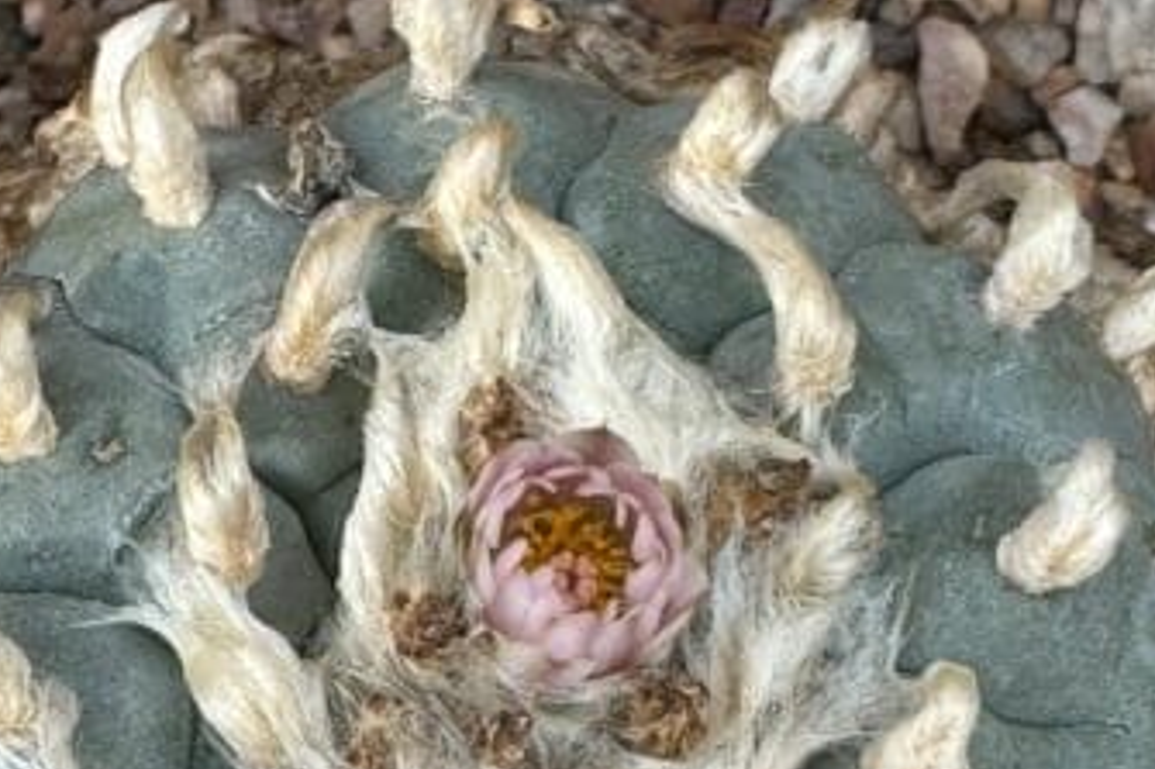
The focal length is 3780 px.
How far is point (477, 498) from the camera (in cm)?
22.7
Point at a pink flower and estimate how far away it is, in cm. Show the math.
Pixel: (577, 560)
Edge pixels: (532, 439), (618, 670)
Size in the image = √((618 − 532)² + (670 − 439)²) = 246 px
Physical size ≈ 1.5 cm
Depth = focal length × physical size / size in the image = 3780 × 1.5 / 246 = 23.0 cm
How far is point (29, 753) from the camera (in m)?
0.232
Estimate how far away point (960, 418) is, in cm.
25.6
